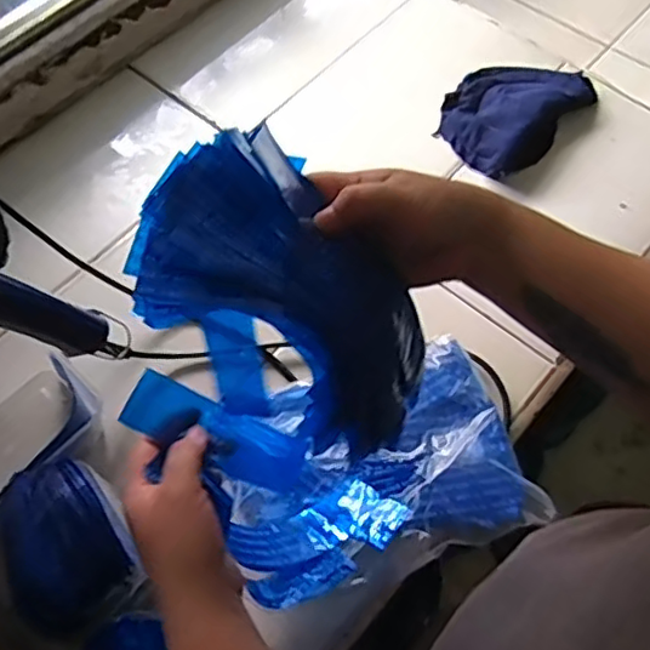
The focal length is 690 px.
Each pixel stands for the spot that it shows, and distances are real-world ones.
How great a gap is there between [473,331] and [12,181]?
1.656ft

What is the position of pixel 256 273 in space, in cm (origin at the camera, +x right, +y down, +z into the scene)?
(-3.5, -2.6, 35.4)

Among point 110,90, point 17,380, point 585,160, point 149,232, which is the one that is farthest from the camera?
point 110,90

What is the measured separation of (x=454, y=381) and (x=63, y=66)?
52.5 centimetres

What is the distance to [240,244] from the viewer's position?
35.6cm

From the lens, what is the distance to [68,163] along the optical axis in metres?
0.762

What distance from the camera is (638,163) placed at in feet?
2.313

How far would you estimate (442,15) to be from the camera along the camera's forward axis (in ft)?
2.696

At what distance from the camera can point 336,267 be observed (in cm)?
38.8

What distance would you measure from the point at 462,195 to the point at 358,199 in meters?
0.065

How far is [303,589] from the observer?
18.79 inches

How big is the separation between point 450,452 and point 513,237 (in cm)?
19.5

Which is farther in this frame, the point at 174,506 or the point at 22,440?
the point at 22,440

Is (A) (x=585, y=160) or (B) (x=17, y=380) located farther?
(A) (x=585, y=160)

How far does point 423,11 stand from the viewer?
2.736ft

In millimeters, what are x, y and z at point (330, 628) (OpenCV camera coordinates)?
(4, 223, 506)

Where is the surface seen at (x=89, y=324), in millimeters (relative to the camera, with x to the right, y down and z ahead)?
(-185, 0, 542)

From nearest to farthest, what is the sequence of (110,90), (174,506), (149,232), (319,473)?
(149,232), (174,506), (319,473), (110,90)

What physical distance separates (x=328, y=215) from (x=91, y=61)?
502 millimetres

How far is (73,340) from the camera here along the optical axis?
53.9cm

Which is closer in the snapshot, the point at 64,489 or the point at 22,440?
the point at 64,489

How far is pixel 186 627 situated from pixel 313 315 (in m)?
0.178

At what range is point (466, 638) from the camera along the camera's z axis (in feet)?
1.284
